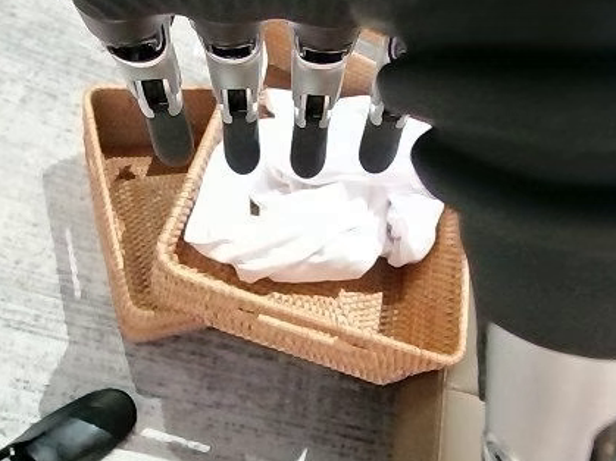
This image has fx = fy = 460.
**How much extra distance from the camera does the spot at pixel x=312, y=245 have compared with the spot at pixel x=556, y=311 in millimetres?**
390 millimetres

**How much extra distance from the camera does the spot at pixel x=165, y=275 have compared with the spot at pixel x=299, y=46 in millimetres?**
203 millimetres

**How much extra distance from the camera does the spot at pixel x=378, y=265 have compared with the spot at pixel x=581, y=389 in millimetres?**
485 millimetres

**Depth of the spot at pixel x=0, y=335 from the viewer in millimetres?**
473 millimetres

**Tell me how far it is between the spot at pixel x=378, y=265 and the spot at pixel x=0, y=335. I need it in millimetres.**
435 millimetres

